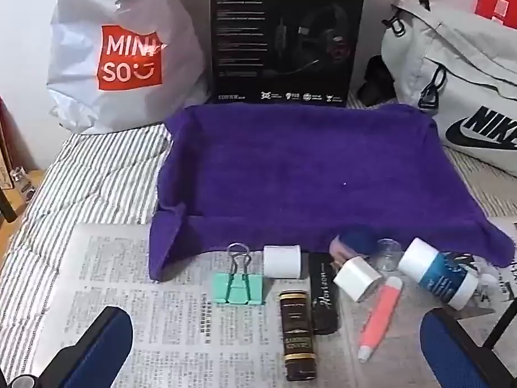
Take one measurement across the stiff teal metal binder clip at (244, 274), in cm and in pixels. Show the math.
Physical size ≈ 3.9 cm
Opposite edges: (214, 274), (261, 274)
Size in pixels = 261 - 214 = 47 px
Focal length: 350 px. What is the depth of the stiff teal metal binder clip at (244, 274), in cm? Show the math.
Distance = focal length * physical size / size in pixels = 350 * 3.9 / 47 = 29.0 cm
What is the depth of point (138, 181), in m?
0.388
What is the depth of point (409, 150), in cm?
44.1
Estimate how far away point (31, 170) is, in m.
0.665
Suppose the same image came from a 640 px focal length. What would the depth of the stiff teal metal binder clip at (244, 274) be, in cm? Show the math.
Distance = focal length * physical size / size in pixels = 640 * 3.9 / 47 = 53.1 cm
